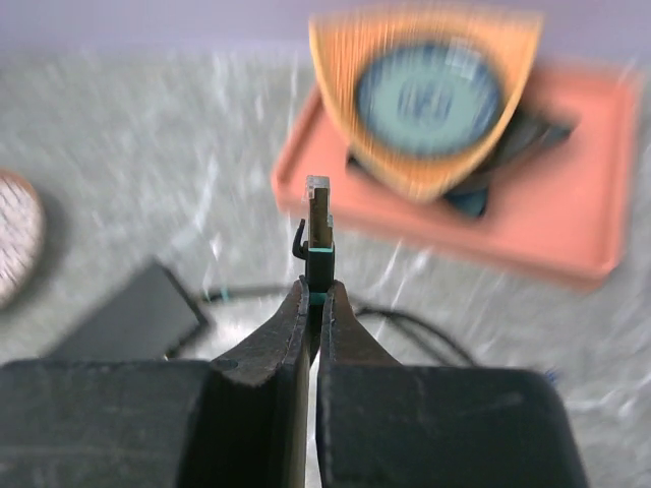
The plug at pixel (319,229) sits 132 millimetres from the camera.
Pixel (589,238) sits 380 millimetres from the camera.
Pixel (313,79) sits 534 millimetres from the camera.
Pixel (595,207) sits 390 millimetres from the camera.
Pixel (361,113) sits 413 millimetres from the camera.
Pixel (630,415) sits 338 millimetres from the camera.
